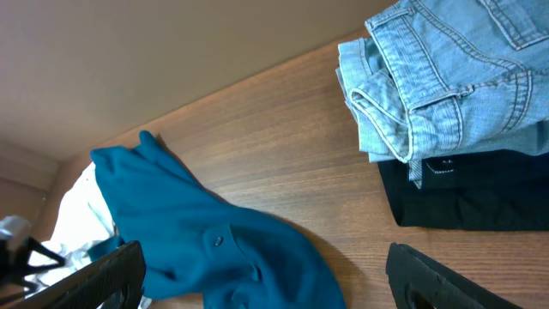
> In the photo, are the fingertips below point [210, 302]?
no
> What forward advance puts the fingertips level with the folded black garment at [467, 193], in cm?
about 15.3cm
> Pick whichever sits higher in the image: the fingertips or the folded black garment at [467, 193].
the folded black garment at [467, 193]
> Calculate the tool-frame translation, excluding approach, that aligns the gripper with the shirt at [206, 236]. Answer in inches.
3.1in to the left and 6.1in down
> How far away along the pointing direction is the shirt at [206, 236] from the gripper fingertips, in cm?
about 18.6cm
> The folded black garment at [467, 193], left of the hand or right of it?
right
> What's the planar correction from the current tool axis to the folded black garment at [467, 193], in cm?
18.5cm to the right and 7.2cm down
